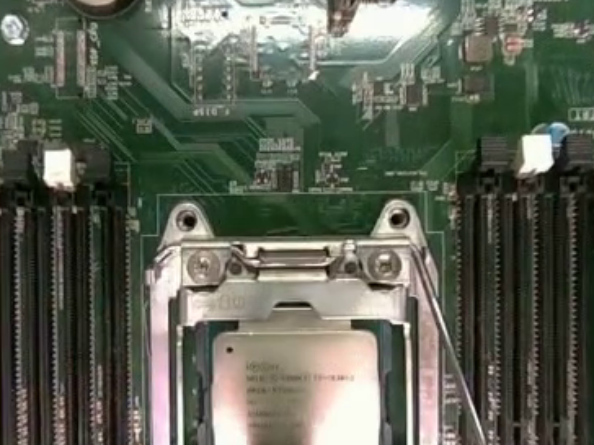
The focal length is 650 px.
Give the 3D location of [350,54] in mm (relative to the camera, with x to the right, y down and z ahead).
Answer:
(14, -44, 175)

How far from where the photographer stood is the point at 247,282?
0.164 meters

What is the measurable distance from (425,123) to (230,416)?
9.2 centimetres

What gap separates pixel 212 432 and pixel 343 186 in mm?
72

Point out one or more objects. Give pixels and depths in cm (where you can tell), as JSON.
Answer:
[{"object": "thin wire locking lever", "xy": [467, 406]}, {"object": "cpu cover", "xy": [288, 302], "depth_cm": 16.4}]

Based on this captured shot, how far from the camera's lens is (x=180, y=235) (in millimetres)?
169

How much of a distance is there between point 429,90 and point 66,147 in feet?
0.322

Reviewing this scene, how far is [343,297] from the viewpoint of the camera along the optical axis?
0.165 metres

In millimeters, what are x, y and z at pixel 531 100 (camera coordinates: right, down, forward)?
(61, -32, 176)

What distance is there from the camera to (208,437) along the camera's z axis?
0.538ft

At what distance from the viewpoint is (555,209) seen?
0.557ft

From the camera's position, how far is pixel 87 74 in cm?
17.1

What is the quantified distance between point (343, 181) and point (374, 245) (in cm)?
1.9

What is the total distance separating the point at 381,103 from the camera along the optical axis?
175 millimetres

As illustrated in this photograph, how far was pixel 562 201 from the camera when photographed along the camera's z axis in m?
0.169
